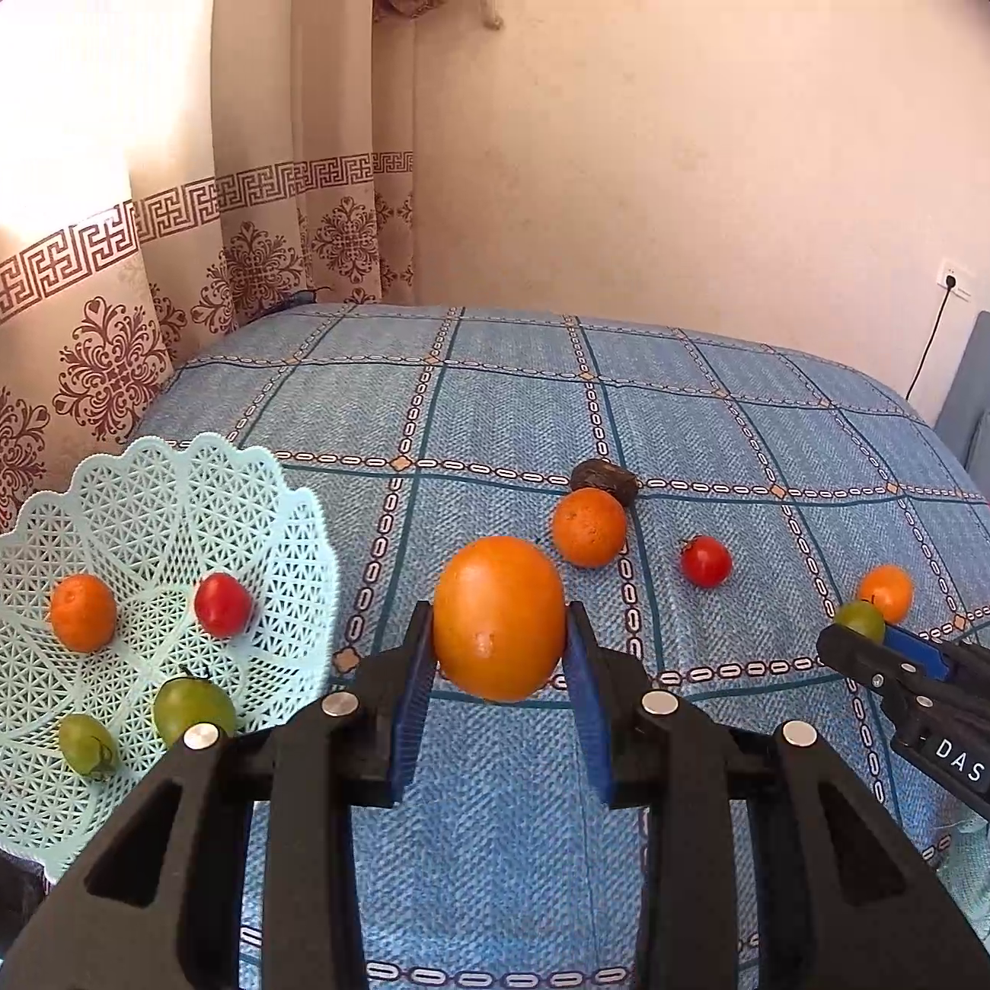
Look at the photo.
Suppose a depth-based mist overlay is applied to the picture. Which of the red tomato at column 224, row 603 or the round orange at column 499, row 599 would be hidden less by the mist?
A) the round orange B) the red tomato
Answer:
A
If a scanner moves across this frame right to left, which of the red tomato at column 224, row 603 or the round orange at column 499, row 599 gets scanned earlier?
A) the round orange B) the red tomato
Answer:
A
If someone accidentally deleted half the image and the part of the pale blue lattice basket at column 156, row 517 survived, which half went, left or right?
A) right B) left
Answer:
A
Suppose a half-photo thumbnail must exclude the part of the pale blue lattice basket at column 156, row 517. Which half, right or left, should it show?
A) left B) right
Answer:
B
